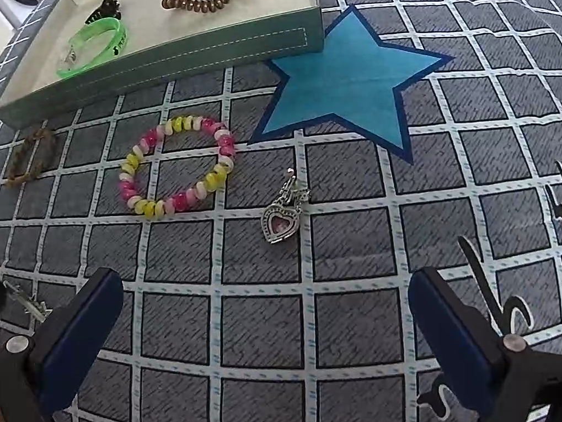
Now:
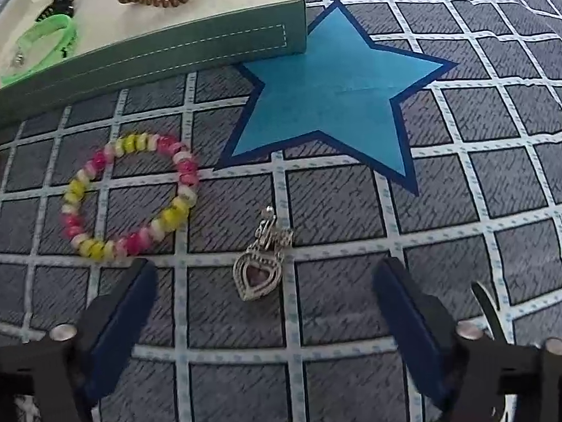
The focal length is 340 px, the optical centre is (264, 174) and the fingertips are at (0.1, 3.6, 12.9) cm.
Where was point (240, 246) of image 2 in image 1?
[267, 202]
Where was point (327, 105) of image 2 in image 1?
[340, 93]
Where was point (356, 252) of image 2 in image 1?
[359, 208]
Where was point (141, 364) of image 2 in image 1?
[181, 300]
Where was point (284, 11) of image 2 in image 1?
[305, 16]
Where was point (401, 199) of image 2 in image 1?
[398, 167]
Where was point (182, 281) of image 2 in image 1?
[220, 231]
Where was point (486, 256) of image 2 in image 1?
[471, 215]
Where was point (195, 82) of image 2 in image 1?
[232, 75]
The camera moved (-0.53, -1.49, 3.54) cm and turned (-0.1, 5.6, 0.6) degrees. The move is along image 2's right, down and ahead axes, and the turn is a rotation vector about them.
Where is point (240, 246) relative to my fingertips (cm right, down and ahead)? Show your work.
Same point in image 1: (267, 202)
Lens distortion: small
With the camera's turn undone = (267, 202) rotated by (0.1, -5.6, -0.6) degrees = (234, 202)
Shift in y = 202 - 246 = -44 px
Pixels from centre = 202 - 174 = 28 px
Depth = (focal length * move down - pixels from centre * move ahead) / shift = (340 * (-1.49) - 28 * 3.54) / (-44) = (-506.6 - 99.12) / (-44) = -605.72 / (-44) = 13.8 cm
Right of the camera = (x - centre x) * depth / focal length = (240 - 264) * 13.8 / 340 = -1.0 cm
Down from the camera = (y - centre y) * depth / focal length = (246 - 174) * 13.8 / 340 = 2.9 cm
From the fingertips = (right, down, depth) - fingertips = (-1.0, 2.9, 13.8) - (0.1, 3.6, 12.9) = (-1.1, -0.7, 0.9) cm
Between the fingers? maybe
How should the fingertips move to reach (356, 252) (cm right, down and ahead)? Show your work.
Same point in image 1: (359, 208)
Lens distortion: small
With the camera's turn undone = (359, 208) rotated by (0.1, -5.6, -0.6) degrees = (324, 206)
Shift in y = 206 - 252 = -46 px
Pixels from centre = 206 - 174 = 32 px
Depth = (focal length * move down - pixels from centre * move ahead) / shift = (340 * (-1.49) - 32 * 3.54) / (-46) = (-506.6 - 113.28) / (-46) = -619.88 / (-46) = 13.5 cm
Right of the camera ≈ 3.8 cm
Down from the camera ≈ 3.2 cm
From the fingertips = (right, down, depth) - fingertips = (3.8, 3.2, 13.5) - (0.1, 3.6, 12.9) = (3.7, -0.4, 0.6) cm
Between the fingers? maybe
